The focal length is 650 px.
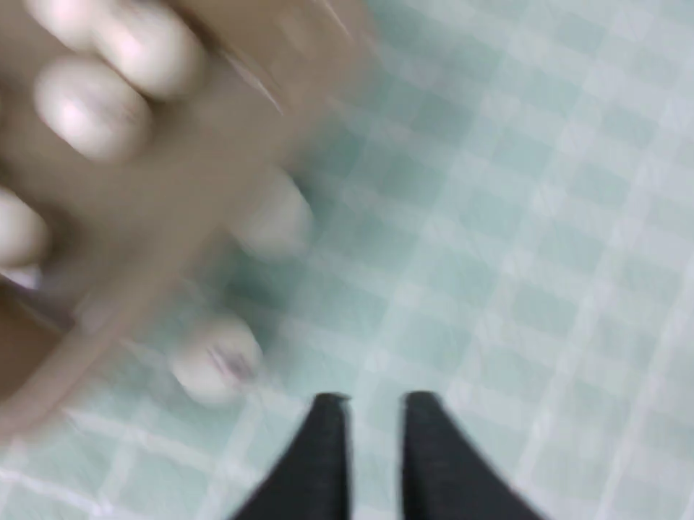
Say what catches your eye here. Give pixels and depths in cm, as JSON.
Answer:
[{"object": "loose ball", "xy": [216, 362], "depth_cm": 29.0}]

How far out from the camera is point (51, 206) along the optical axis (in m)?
0.326

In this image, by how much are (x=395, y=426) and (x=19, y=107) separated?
0.246 metres

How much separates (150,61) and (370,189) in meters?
0.122

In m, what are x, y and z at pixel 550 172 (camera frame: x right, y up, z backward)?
(0.109, 0.047, -0.352)

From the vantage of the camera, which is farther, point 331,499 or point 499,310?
point 499,310

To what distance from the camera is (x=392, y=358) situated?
33.5 centimetres

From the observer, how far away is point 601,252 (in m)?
0.351

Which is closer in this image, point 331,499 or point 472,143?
point 331,499

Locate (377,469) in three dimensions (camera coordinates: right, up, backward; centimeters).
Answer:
(1.5, -10.6, -33.0)

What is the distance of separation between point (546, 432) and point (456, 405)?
5.0 centimetres

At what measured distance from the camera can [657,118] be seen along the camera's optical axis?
0.361m

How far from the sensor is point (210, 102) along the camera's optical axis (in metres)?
0.338

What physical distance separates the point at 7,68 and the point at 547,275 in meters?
0.294

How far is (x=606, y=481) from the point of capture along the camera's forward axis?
342mm

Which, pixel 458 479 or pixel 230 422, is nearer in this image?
pixel 458 479

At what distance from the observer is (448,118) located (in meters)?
0.350

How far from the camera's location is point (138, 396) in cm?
32.2
